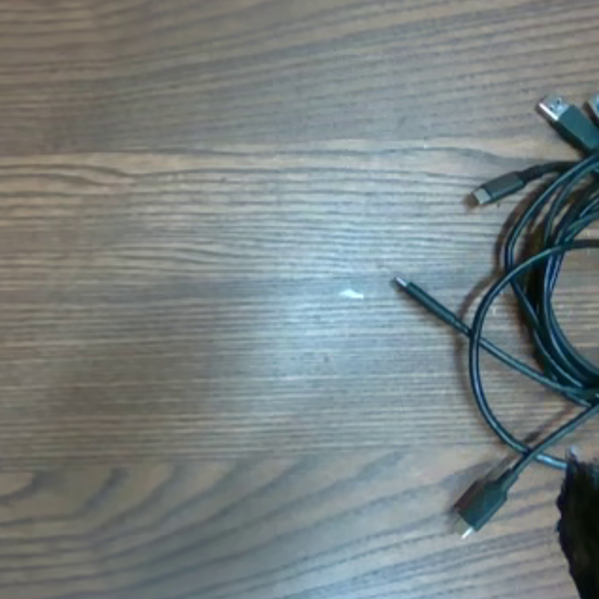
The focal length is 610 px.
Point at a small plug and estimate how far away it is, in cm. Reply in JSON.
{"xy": [485, 498], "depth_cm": 30.0}
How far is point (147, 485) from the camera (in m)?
0.310
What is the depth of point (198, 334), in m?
0.319
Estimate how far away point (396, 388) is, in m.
0.319
